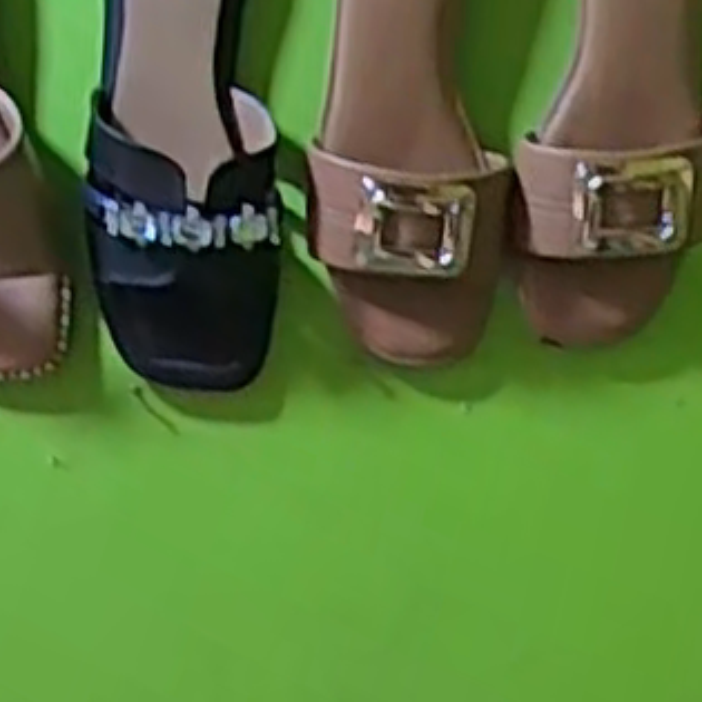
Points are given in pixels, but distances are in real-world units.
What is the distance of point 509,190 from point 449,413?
0.406 ft

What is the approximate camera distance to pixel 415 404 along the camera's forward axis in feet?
2.605

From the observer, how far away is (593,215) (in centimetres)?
73.9

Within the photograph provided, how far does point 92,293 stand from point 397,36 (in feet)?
0.660

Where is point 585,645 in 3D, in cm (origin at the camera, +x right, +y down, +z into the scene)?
(12.9, 16.1, 81.2)

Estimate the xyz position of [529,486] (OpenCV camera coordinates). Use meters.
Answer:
(0.095, 0.073, 0.799)

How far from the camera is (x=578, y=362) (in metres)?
0.784

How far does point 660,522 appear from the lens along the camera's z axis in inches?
31.53

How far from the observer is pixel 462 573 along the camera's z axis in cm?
81.0

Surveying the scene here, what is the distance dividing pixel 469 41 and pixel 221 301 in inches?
6.83

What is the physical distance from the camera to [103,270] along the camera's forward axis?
29.61 inches

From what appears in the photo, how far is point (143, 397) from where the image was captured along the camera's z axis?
0.790 metres

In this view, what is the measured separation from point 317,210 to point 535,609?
0.245 metres

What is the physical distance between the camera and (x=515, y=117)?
2.511 feet

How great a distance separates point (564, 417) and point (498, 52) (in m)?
0.187

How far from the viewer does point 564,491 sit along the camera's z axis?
2.617 feet

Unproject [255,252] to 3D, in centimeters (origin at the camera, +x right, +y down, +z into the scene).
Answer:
(-4.7, -4.7, 75.3)

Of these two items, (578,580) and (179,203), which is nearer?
(179,203)

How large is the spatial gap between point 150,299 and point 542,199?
7.80 inches
